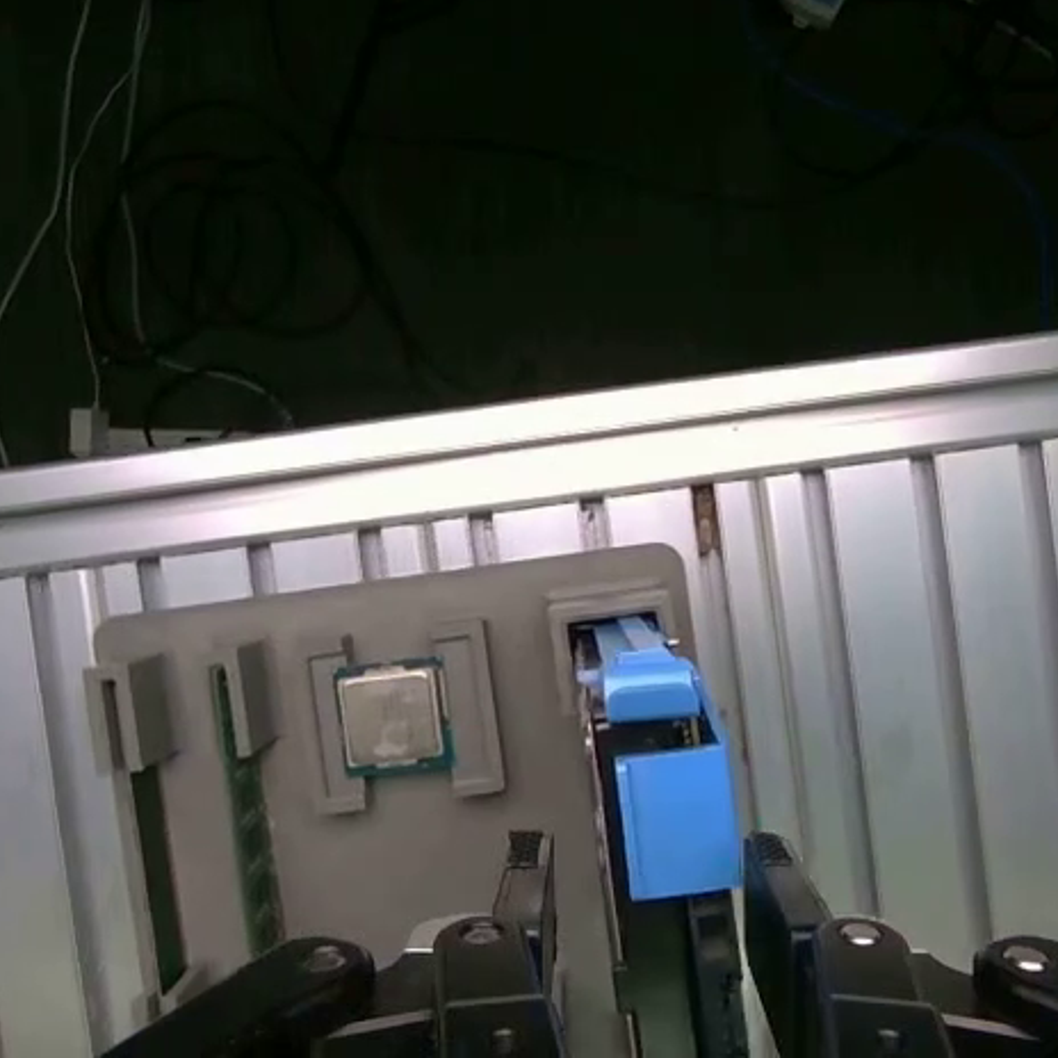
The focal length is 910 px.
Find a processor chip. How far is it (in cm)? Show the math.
Pixel: (391, 705)
Edge pixels: (387, 664), (398, 768)
Apparent span = √((398 - 387)² + (768 - 664)²) = 105 px
True span ≈ 3.5 cm
Depth = focal length · true span / apparent span = 910 · 3.5 / 105 = 30.3 cm
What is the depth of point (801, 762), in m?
0.325
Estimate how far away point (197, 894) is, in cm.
31.1
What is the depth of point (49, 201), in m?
1.148
